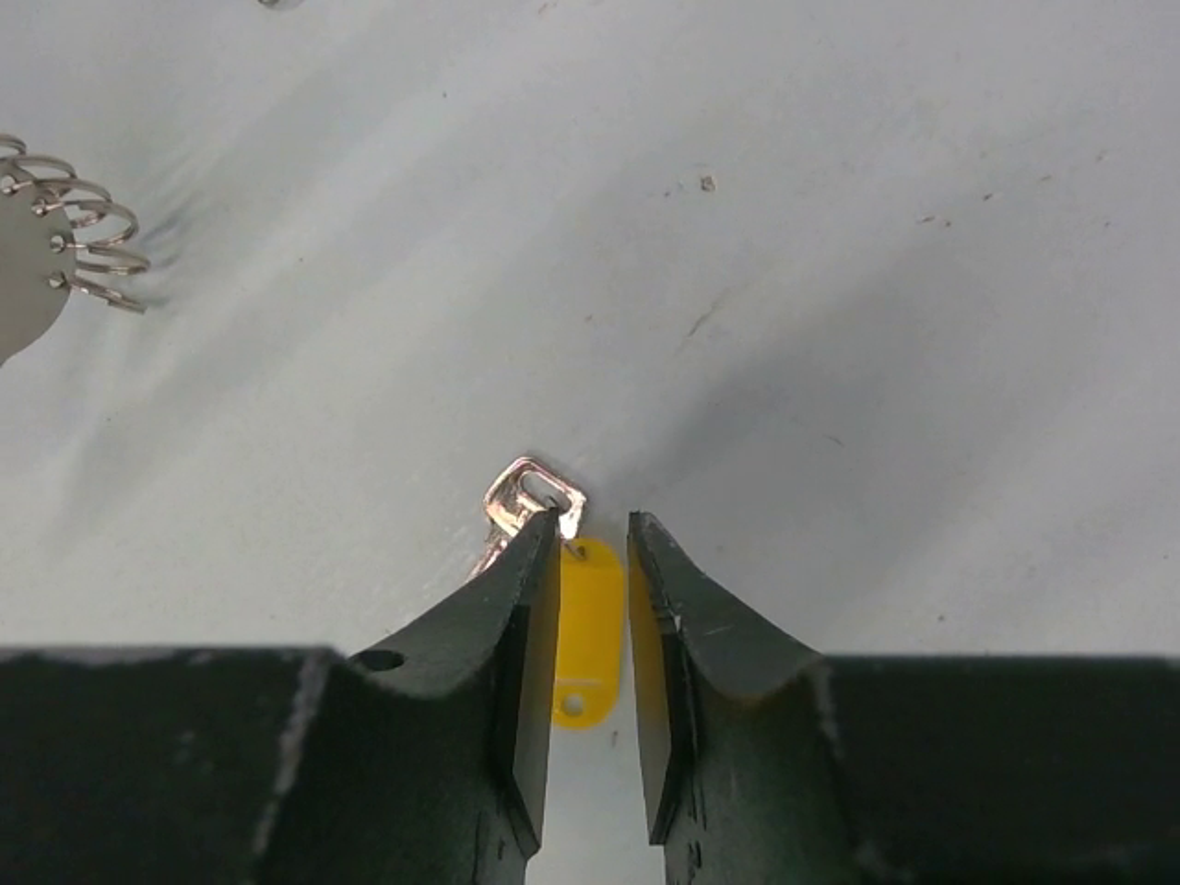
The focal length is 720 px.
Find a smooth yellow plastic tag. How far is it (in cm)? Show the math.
Position in the image: (592, 579)
Endpoints: (585, 726), (596, 540)
Span in the image = √((596 − 585)² + (726 − 540)²) = 186 px
Real span ≈ 4.8 cm
Depth = focal length × real span / span in the image = 720 × 4.8 / 186 = 18.6 cm
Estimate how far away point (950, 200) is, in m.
0.19
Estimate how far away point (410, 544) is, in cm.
19.0
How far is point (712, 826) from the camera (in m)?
0.06
